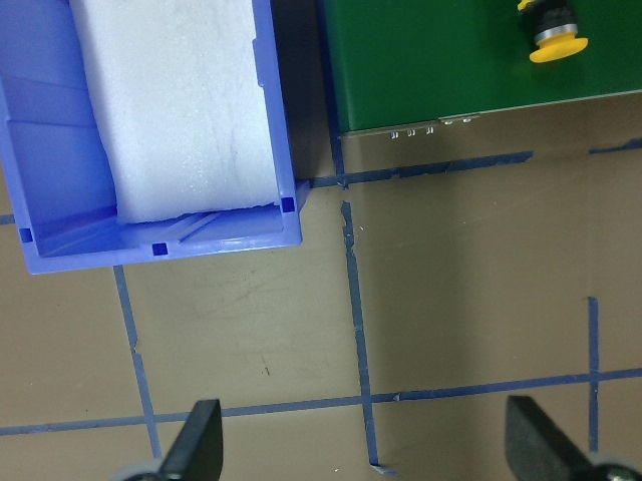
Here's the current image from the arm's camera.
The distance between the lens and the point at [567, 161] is 0.442 m.
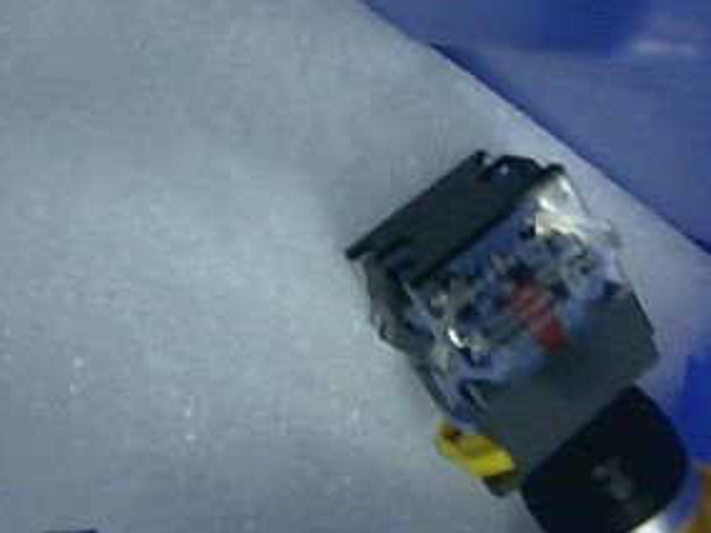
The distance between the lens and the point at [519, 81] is 0.185 m.
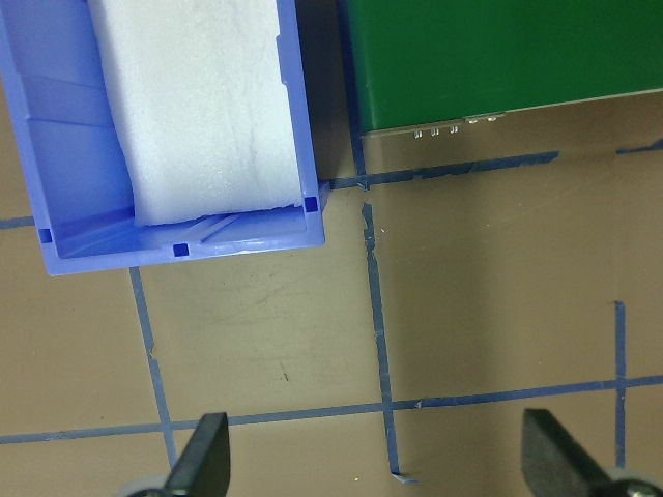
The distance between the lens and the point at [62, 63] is 0.370 m.
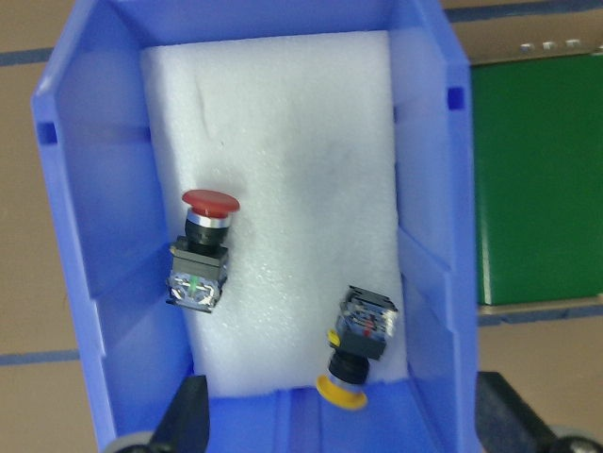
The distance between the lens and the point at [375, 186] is 0.299 m.
